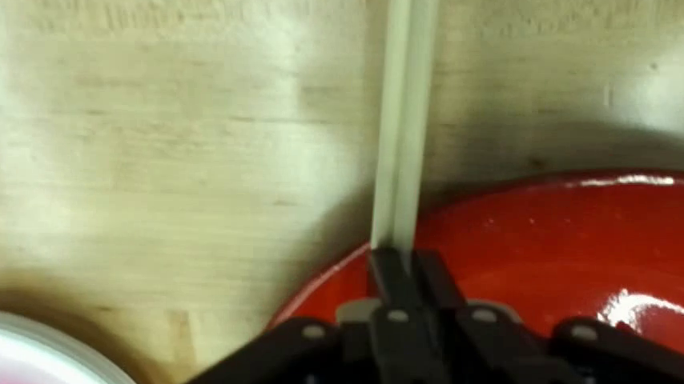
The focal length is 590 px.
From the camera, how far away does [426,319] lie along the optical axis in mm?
129

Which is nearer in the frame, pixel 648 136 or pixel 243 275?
pixel 648 136

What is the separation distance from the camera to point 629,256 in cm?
19.3

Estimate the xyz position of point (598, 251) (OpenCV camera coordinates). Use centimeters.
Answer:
(8.1, 1.9, 19.2)

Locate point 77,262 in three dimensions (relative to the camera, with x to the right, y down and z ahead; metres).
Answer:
(-0.106, 0.028, 0.228)

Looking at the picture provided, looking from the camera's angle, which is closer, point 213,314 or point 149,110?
point 149,110

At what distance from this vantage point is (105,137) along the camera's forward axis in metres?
0.207

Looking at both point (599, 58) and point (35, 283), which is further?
point (35, 283)

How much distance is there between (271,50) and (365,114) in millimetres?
37

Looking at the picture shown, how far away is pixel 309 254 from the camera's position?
0.719ft

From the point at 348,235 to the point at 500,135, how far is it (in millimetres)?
62

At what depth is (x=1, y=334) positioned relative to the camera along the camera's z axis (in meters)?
0.217

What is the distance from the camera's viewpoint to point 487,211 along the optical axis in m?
0.182

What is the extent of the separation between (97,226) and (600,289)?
18.3cm

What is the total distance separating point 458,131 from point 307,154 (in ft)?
0.166

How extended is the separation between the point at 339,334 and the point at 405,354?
0.057ft

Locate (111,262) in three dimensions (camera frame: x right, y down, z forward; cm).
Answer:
(-9.2, 2.8, 22.7)

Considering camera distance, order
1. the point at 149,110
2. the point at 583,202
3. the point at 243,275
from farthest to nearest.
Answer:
the point at 243,275 → the point at 149,110 → the point at 583,202

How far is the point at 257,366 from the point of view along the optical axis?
10.5 centimetres

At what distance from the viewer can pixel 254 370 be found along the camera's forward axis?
4.06 inches

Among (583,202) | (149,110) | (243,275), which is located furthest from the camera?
(243,275)

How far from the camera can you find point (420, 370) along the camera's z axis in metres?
0.099

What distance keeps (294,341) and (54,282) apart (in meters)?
0.163
